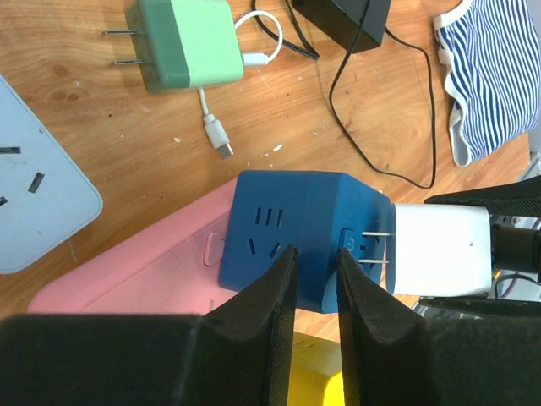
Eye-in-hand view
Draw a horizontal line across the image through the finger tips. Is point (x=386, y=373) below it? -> yes
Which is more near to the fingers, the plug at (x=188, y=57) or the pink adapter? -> the pink adapter
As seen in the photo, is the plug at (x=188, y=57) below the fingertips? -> no
